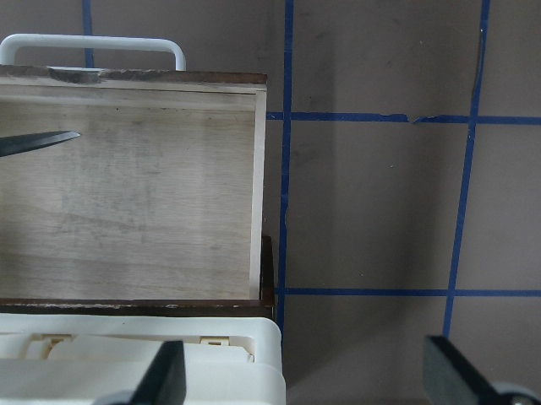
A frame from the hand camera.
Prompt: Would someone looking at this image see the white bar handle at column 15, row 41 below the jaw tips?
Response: No.

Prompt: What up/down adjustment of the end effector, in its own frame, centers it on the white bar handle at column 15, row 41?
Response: Move 18.4 centimeters up.

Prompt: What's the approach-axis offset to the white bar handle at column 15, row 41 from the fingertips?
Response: About 20.5 centimeters.

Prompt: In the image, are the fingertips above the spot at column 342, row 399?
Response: Yes.

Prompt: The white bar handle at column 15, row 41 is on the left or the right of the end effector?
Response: Hmm, left.

